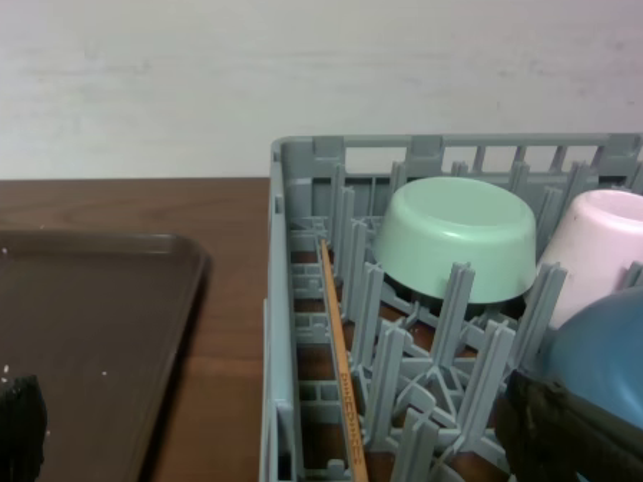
does the point at (360, 163) sit further than 50 in away from the lens Answer: No
Where along the depth axis is the point at (113, 336), counting from the camera, in inches? Round it. Answer: 13 in
How much is the distance from the point at (59, 345) to the point at (257, 225), in inches? Round it. Answer: 9 in
